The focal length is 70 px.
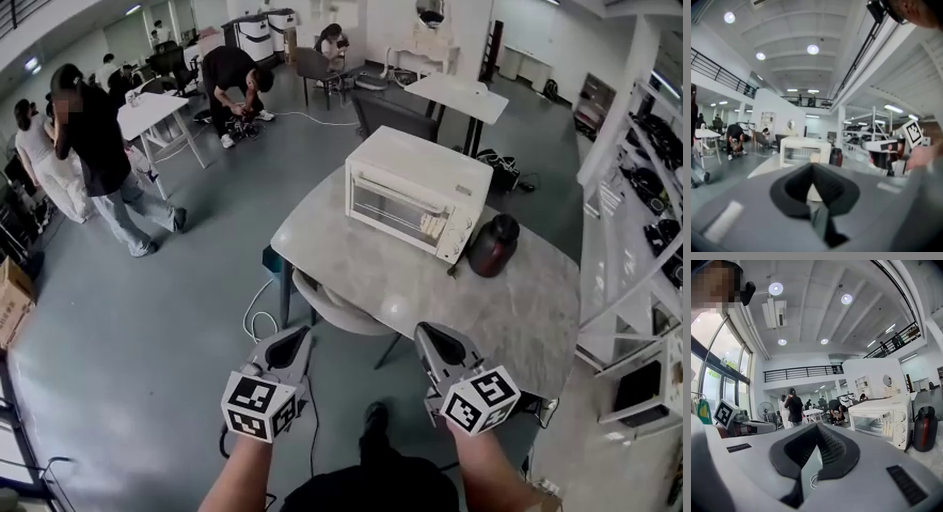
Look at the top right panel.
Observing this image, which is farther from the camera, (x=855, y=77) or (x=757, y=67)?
(x=757, y=67)

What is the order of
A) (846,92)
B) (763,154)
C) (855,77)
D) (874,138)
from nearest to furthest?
(874,138) → (855,77) → (763,154) → (846,92)

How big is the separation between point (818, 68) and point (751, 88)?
5.114 metres

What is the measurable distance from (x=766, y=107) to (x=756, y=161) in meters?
3.375

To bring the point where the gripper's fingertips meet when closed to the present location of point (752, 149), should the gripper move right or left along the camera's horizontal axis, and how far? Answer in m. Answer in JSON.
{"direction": "left", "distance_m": 2.602}

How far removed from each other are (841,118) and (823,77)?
4.575 m

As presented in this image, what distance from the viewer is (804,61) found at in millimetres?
4261

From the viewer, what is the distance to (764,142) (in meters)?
2.283

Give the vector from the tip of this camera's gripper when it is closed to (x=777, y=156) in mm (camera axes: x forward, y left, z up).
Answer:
(672, 472, -320)

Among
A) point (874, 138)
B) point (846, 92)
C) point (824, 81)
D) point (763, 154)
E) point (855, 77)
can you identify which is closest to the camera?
point (874, 138)

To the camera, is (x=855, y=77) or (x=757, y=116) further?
(x=757, y=116)

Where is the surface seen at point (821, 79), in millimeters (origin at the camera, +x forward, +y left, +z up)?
(5947, -465, 4165)

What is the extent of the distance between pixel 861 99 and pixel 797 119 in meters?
3.440

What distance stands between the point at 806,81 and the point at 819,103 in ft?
9.368

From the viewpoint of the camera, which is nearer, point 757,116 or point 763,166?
point 763,166

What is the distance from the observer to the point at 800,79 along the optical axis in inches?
236.95

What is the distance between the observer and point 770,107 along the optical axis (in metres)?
3.927

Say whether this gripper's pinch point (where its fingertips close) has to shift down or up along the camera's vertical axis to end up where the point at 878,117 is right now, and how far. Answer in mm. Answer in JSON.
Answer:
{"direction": "up", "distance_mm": 251}

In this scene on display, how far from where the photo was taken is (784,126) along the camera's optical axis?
4.027 metres

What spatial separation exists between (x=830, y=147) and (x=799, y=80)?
24.239 feet

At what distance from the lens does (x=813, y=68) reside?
485.3cm

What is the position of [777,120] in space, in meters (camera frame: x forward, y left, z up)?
(3.979, 2.279, 0.335)

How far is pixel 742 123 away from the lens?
9.266 feet

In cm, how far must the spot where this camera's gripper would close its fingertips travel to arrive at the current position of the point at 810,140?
56.5

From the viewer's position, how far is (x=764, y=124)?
3.834 m

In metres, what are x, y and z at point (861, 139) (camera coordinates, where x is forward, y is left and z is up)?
(2.218, -1.448, -0.451)

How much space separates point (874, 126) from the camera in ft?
4.254
